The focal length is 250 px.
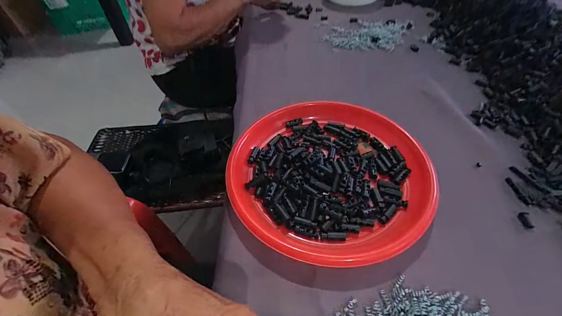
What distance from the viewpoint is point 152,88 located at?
1.698 meters

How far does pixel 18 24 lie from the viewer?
1501 millimetres

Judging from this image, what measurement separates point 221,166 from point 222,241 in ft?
0.845

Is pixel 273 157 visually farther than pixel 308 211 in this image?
Yes

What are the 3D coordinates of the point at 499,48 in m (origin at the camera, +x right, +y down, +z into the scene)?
(0.396, -0.198, 0.461)

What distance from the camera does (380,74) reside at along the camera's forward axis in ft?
1.975

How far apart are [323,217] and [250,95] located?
0.470 metres

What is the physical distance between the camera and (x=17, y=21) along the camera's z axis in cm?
149.3

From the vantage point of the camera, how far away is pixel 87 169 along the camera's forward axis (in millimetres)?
255

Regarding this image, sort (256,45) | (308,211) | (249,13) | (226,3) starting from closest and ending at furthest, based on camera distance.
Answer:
(308,211)
(256,45)
(226,3)
(249,13)

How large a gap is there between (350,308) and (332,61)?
1.617ft

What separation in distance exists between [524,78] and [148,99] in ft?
6.257

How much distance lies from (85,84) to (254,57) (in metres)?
1.735

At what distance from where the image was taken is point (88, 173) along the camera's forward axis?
0.813ft

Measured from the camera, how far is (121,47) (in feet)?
5.195

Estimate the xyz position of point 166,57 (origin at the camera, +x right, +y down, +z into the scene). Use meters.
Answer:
(-0.289, -0.253, 0.639)

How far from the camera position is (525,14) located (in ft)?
1.561

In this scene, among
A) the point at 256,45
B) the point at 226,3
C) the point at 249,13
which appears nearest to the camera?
the point at 256,45

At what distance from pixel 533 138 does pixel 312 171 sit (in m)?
0.302

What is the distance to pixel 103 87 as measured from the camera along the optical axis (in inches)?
68.61

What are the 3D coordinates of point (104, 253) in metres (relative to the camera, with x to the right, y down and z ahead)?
(-0.125, 0.068, 0.181)

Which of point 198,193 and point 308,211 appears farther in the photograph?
point 198,193

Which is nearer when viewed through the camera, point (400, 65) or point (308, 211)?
point (308, 211)
